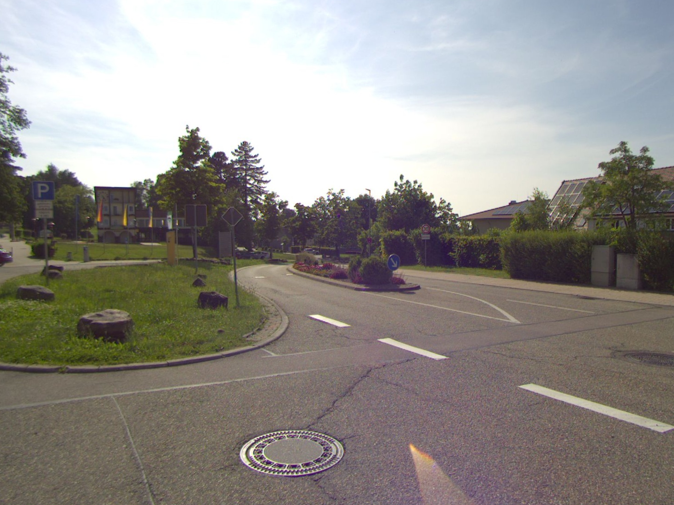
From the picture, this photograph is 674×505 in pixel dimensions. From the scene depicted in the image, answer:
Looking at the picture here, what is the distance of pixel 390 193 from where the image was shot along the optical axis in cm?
4521

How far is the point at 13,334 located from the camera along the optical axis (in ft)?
21.3

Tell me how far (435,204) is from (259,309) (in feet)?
131

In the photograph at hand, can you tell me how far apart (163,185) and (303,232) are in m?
40.5

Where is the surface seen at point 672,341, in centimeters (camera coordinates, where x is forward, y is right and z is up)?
(744, 564, -143)

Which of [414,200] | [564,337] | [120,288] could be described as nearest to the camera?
[564,337]

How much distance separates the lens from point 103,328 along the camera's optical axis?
668 cm

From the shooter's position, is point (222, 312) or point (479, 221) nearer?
point (222, 312)

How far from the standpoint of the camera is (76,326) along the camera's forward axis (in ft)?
22.0

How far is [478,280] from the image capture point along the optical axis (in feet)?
66.7

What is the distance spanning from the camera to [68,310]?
849cm

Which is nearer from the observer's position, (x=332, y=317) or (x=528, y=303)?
(x=332, y=317)

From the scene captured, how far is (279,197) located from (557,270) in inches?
1872

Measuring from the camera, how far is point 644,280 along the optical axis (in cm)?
1575

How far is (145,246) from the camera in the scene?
7447 cm

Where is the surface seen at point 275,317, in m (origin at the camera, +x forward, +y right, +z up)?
(9.64, -1.29, -1.31)

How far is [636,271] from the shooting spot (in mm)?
15823

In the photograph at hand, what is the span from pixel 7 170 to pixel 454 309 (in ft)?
144

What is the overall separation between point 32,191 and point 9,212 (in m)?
35.0

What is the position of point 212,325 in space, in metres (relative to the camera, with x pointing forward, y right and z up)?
(7.94, -2.15, -1.22)

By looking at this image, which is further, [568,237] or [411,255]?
[411,255]

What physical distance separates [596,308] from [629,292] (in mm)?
4446

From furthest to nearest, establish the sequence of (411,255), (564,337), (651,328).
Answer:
(411,255) > (651,328) > (564,337)
